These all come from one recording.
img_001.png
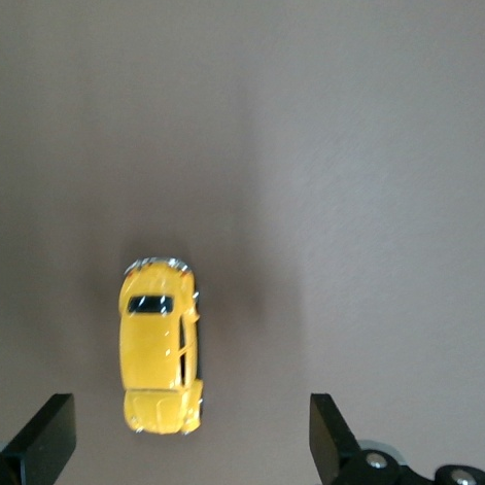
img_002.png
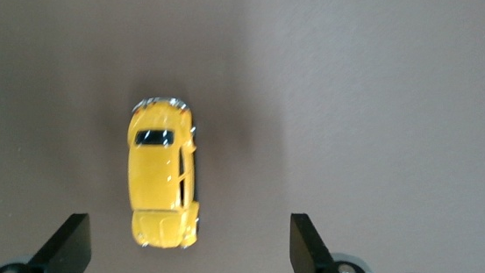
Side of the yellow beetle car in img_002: left.
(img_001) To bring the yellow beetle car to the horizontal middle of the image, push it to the right.
